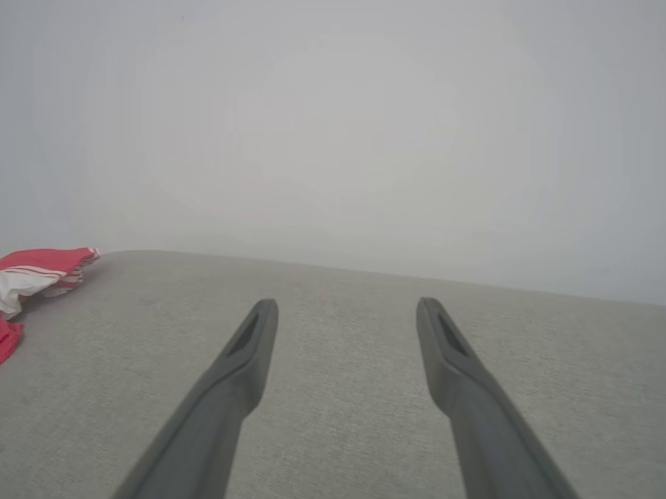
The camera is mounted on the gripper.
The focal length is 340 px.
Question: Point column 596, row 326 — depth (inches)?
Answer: ~13.1 in.

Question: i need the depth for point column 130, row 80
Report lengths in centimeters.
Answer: ~59.5 cm.

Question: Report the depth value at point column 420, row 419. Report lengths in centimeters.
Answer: ~25.4 cm.

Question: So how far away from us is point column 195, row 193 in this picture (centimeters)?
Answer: ~66.6 cm.

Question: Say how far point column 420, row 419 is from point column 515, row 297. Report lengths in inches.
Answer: ~8.1 in.

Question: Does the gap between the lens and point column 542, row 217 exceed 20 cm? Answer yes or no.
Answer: Yes.

